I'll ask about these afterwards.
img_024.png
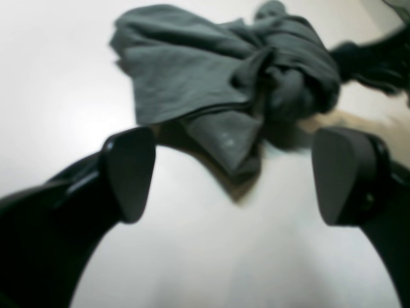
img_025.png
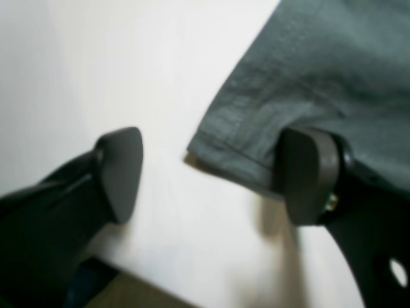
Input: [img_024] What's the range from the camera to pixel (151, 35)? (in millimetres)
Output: approximately 249 mm
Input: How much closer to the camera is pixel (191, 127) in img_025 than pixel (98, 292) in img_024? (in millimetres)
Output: 45 mm
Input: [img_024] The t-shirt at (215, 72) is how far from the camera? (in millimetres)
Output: approximately 239 mm
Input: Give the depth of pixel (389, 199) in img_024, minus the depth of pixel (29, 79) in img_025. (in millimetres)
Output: -86 mm
